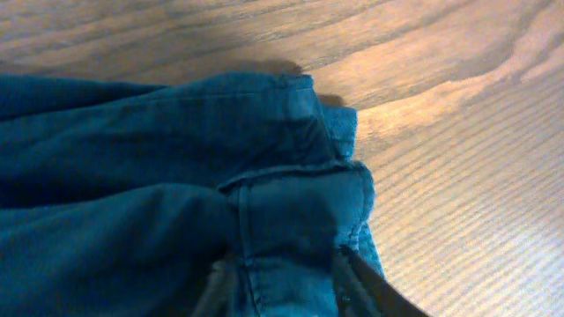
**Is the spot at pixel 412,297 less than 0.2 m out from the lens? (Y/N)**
Y

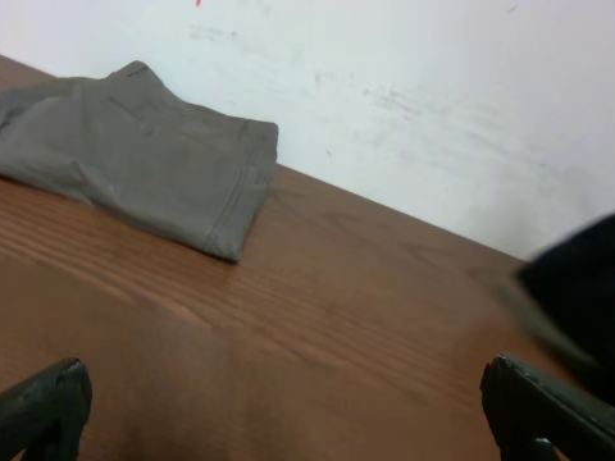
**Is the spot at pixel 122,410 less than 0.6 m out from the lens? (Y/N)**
Y

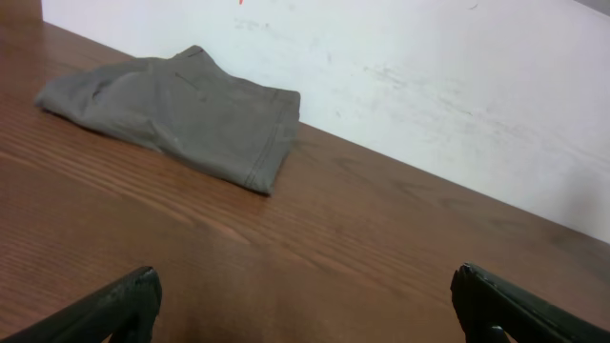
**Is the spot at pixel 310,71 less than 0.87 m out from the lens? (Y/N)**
Y

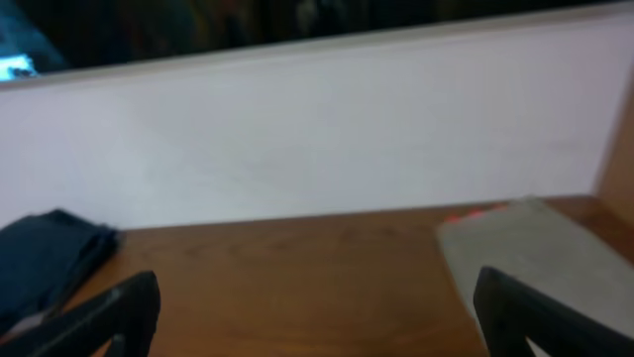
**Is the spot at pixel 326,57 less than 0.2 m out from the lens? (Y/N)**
N

